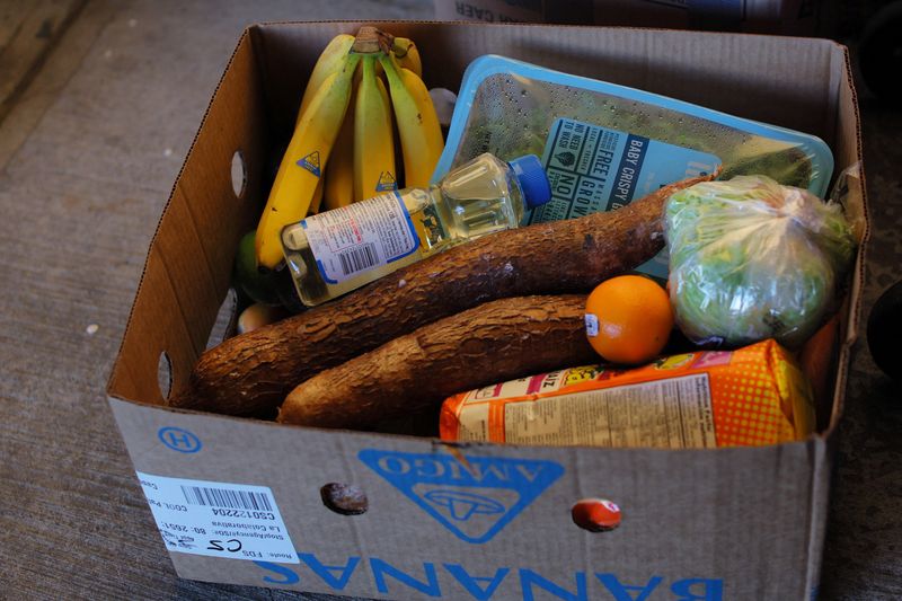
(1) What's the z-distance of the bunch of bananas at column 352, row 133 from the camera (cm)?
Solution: 117.2 cm
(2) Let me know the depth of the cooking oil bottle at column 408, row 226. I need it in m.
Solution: 1.041 m
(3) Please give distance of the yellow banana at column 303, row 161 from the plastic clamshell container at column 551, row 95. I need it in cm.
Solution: 20.0 cm
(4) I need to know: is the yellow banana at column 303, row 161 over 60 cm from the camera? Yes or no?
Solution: yes
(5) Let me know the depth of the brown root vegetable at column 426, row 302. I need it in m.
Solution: 1.031 m
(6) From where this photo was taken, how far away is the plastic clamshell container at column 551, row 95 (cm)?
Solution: 114.0 cm
